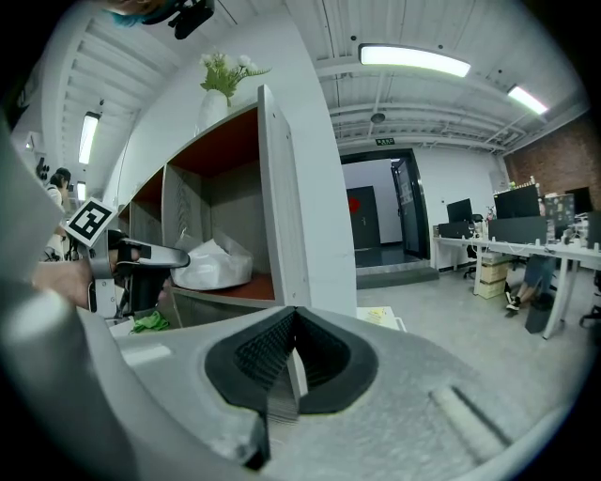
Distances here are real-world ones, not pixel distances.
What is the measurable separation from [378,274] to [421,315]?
1256 mm

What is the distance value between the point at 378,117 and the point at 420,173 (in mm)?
1547

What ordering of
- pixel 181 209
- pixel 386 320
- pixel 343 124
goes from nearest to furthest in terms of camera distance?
1. pixel 181 209
2. pixel 386 320
3. pixel 343 124

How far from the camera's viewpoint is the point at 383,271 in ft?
8.086

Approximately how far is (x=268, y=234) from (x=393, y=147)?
3.493 meters

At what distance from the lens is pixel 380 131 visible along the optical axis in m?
2.106

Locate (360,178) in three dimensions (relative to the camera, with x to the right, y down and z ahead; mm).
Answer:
(1493, -1518, 3211)

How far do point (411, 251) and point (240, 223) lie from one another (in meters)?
3.566

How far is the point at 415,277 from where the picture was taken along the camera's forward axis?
6.997ft

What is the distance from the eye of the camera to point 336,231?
260mm

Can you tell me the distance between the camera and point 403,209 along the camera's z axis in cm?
286.0

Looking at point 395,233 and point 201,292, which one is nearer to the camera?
point 201,292

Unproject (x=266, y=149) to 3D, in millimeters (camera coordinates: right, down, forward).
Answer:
(-40, -107, 152)

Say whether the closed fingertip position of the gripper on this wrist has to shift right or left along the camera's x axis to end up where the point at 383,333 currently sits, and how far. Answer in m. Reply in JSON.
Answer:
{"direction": "right", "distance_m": 0.053}

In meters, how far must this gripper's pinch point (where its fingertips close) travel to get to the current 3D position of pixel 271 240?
0.074

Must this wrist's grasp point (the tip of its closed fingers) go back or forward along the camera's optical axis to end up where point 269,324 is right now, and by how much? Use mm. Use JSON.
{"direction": "back", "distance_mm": 28}

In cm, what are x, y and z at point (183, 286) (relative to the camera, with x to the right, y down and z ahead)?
(-18.0, 7.3, 18.0)

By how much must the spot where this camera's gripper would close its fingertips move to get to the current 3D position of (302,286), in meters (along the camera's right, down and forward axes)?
(0.012, 0.024, 0.122)

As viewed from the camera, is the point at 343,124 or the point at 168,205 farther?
the point at 343,124

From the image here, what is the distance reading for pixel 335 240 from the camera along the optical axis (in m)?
0.261

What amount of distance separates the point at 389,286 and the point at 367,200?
6.914 ft

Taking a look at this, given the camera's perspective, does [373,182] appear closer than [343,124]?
No

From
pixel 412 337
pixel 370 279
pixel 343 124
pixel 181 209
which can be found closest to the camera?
pixel 412 337

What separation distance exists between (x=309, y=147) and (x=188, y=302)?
1.378ft

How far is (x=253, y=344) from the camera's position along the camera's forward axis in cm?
6.1

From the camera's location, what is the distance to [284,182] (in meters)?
0.193

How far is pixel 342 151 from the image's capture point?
2.625m
